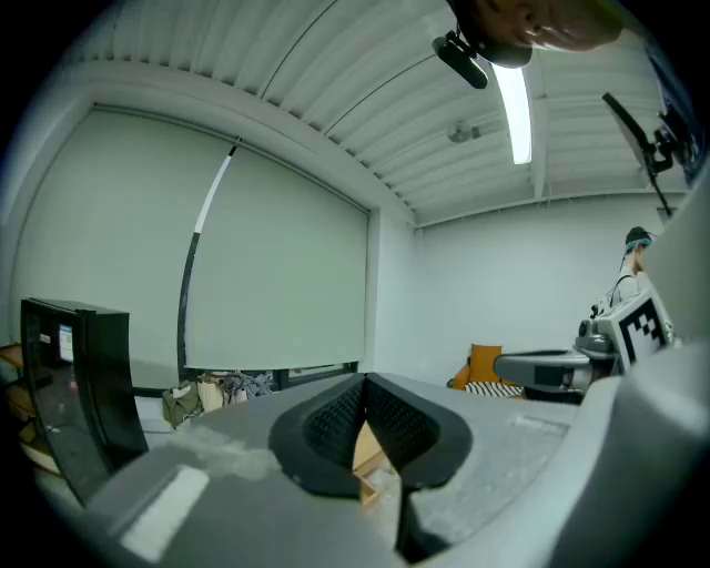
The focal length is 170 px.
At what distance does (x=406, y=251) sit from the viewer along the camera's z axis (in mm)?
2347

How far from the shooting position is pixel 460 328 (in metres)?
2.009

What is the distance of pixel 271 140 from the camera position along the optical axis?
107.2 cm

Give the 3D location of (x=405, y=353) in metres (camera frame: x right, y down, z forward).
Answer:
(0.659, 0.917, 2.153)

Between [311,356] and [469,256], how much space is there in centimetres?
234.2

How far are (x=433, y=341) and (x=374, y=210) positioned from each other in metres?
2.006

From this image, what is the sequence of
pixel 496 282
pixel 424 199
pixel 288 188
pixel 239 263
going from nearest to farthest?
pixel 239 263 → pixel 288 188 → pixel 496 282 → pixel 424 199

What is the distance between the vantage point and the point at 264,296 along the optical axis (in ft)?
4.084

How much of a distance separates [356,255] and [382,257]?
30.8cm

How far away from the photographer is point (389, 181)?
1917 millimetres

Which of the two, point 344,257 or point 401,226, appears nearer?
point 344,257

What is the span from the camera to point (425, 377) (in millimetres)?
2214

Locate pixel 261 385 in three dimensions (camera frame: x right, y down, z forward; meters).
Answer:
(-0.719, 0.740, 1.038)

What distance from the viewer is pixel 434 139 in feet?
4.017

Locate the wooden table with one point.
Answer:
(367,450)

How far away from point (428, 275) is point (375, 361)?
58.66 inches

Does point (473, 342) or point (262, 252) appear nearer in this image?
point (262, 252)

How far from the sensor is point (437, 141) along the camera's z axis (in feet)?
4.085
